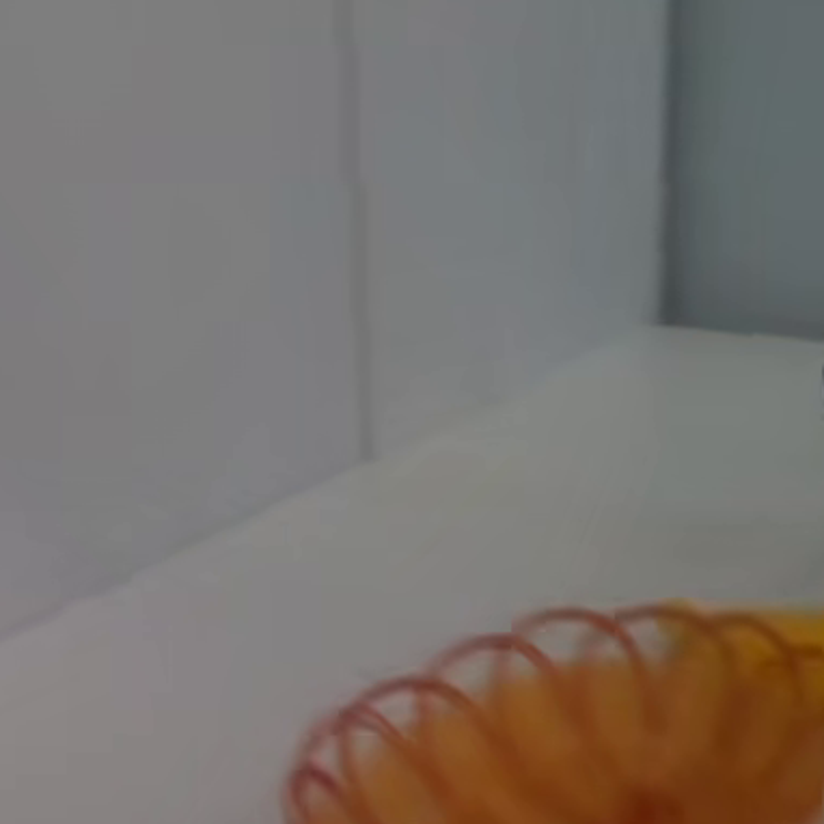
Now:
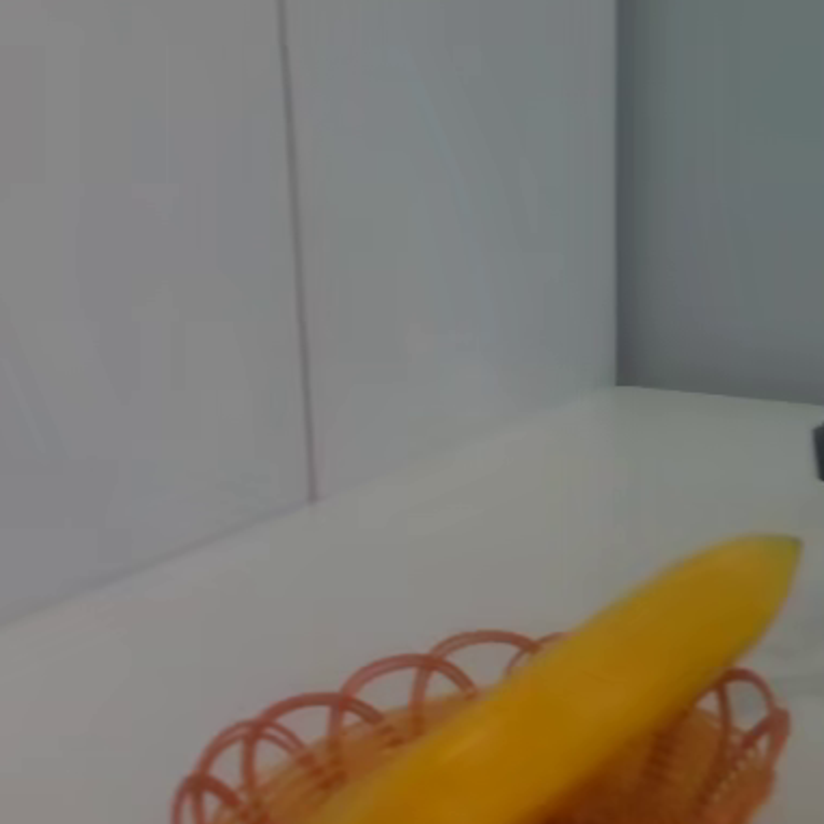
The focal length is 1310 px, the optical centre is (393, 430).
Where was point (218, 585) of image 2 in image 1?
[284, 549]
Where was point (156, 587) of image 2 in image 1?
[224, 552]
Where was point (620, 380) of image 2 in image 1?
[663, 318]
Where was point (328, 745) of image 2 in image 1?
[419, 729]
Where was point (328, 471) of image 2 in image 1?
[382, 427]
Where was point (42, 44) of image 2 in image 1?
[102, 26]
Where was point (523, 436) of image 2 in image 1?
[568, 383]
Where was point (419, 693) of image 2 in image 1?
[499, 672]
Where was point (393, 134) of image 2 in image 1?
[440, 90]
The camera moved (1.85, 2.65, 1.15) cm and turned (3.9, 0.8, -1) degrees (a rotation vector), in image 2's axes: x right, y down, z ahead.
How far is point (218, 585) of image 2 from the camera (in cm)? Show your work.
Same point in image 1: (284, 549)
Lens distortion: small
With the camera's turn undone = (284, 549) rotated by (-3.9, -0.8, 1) degrees = (262, 638)
Parallax in y = 638 - 585 = 53 px
Pixels from centre = 638 - 430 = 208 px
Depth = (focal length * move down - pixels from centre * move ahead) / parallax = (1310 * 2.65 - 208 * 1.15) / 53 = (3471.5 - 239.2) / 53 = 3232.3 / 53 = 61.0 cm
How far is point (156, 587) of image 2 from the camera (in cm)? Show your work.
Same point in image 1: (224, 552)
Lens distortion: small
With the camera's turn undone = (224, 552) rotated by (-3.9, -0.8, 1) degrees = (201, 640)
Parallax in y = 640 - 587 = 53 px
Pixels from centre = 640 - 430 = 210 px
Depth = (focal length * move down - pixels from centre * move ahead) / parallax = (1310 * 2.65 - 210 * 1.15) / 53 = (3471.5 - 241.5) / 53 = 3230 / 53 = 60.9 cm
